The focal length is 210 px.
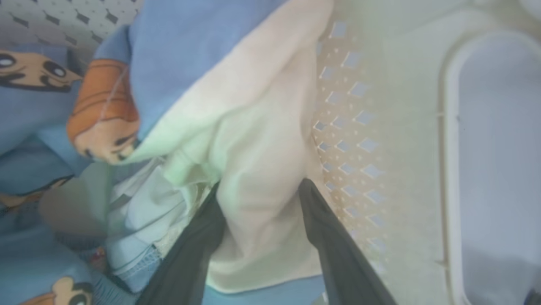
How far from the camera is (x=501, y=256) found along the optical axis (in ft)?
1.19

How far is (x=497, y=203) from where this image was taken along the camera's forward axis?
36.6 cm

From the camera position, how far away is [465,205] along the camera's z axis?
0.34 m

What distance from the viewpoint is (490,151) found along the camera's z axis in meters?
0.35

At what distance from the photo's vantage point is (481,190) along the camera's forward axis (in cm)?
35.3

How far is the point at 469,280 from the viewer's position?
337 millimetres
